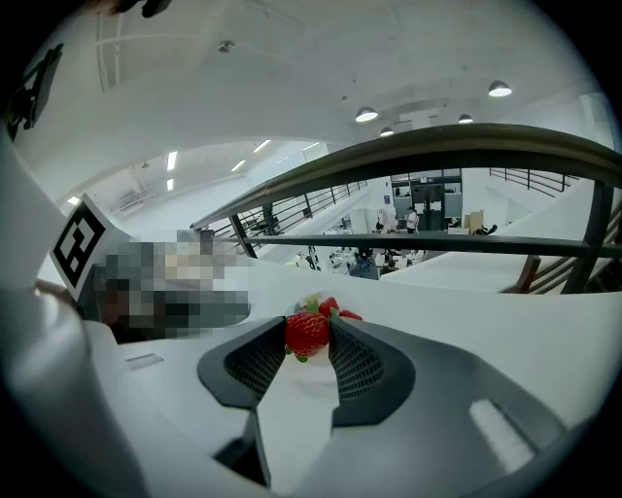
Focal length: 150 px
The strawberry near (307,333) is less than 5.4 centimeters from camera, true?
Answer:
No
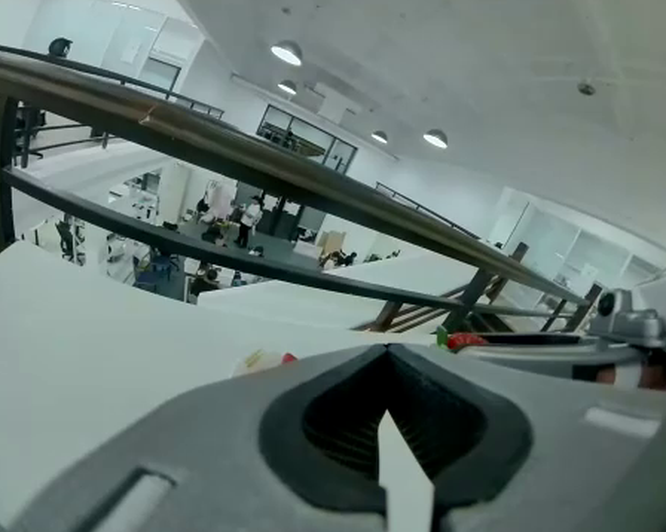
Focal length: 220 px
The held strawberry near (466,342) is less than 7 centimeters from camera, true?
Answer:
No
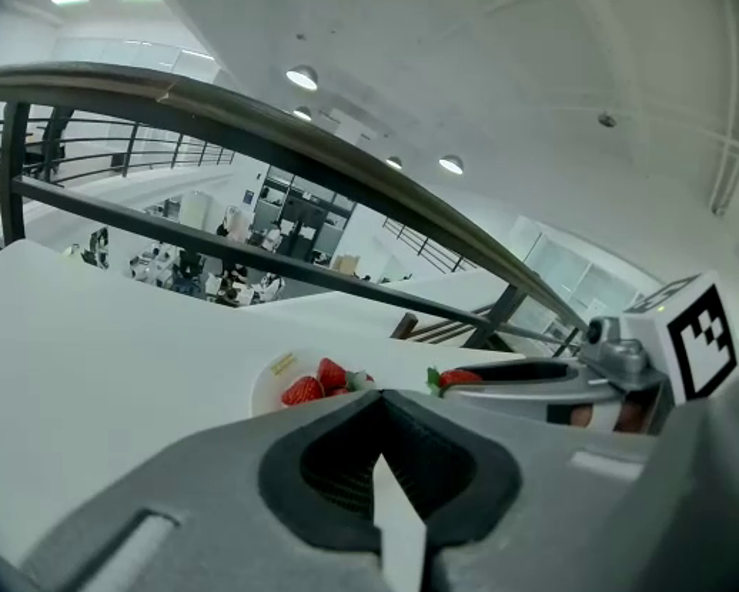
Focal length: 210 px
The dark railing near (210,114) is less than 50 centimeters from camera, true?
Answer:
Yes
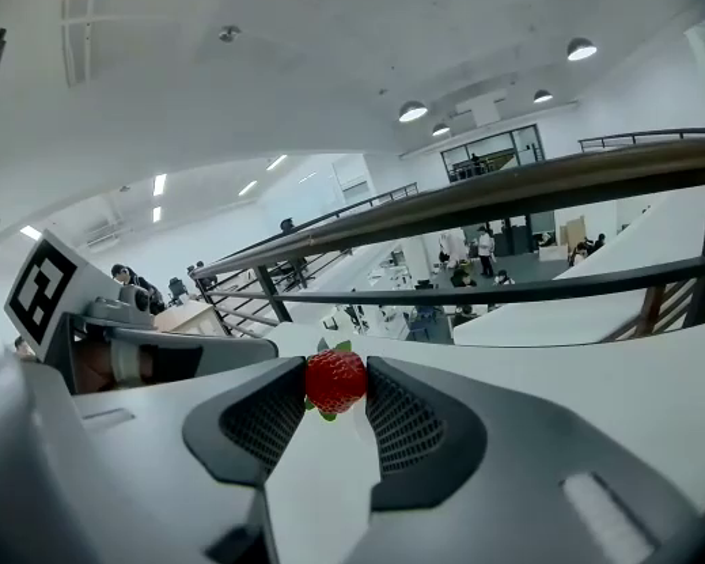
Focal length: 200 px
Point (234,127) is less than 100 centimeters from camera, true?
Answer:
No
